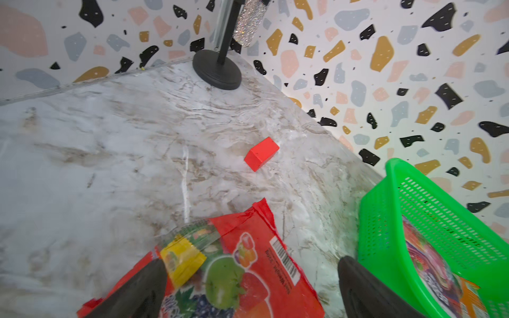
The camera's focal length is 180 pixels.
Prompt: Tell me the width of the small red block at (x=260, y=154) in the real world.
Response: around 1.2 in

Prompt: What is the distance between the camera and the basket?
Response: around 14.4 in

Prompt: Checking: how far is the small red block at (x=260, y=154) from my camera right now?
Response: around 11.2 in

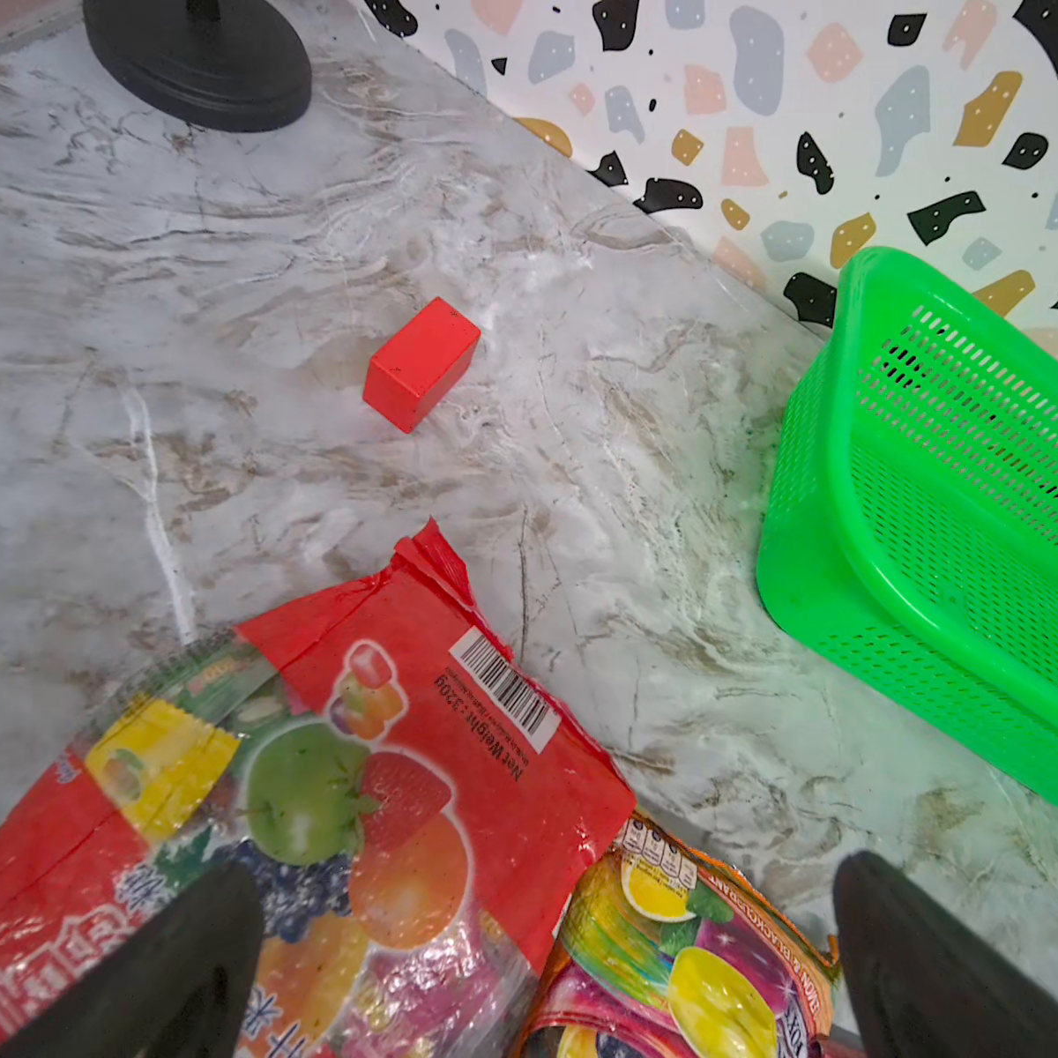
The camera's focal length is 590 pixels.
Prompt: What is the distance between the camera and the basket?
Response: around 17.2 in

Prompt: Checking: how far is the red candy bag at (x=346, y=747) from my camera right now?
Response: around 6.9 in

